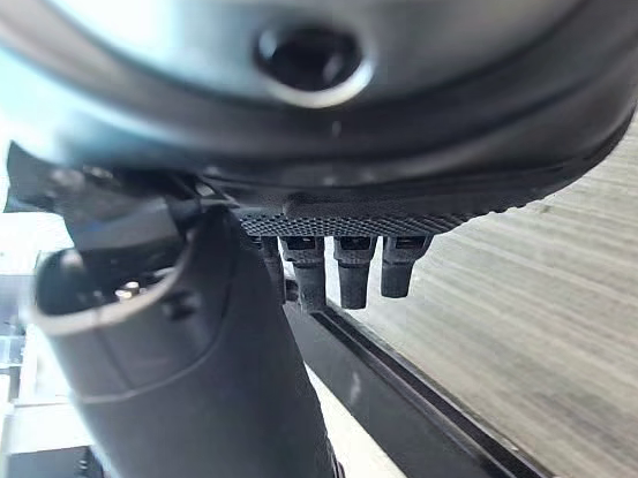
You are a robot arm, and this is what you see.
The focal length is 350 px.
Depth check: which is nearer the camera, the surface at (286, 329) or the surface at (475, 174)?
The surface at (475, 174)

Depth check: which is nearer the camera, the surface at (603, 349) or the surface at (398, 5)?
The surface at (398, 5)

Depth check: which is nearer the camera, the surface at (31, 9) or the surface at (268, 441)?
The surface at (31, 9)

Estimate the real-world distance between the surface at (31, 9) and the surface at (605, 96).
7.8cm

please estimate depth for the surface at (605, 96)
5.3cm

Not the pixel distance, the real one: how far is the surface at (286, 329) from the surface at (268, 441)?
2.4cm

